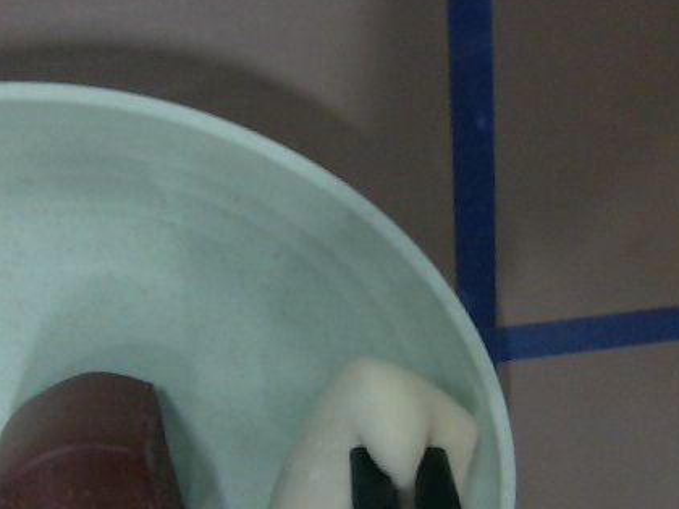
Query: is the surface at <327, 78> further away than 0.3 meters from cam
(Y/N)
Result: N.
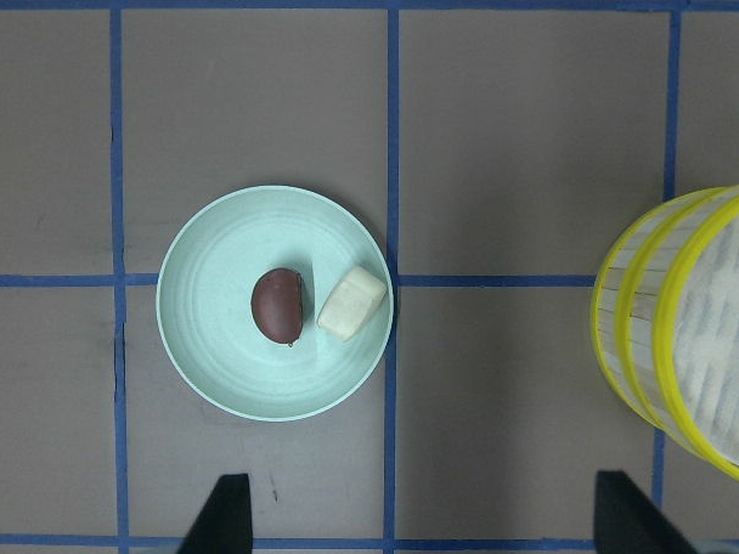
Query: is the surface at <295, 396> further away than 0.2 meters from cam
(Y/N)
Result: Y.
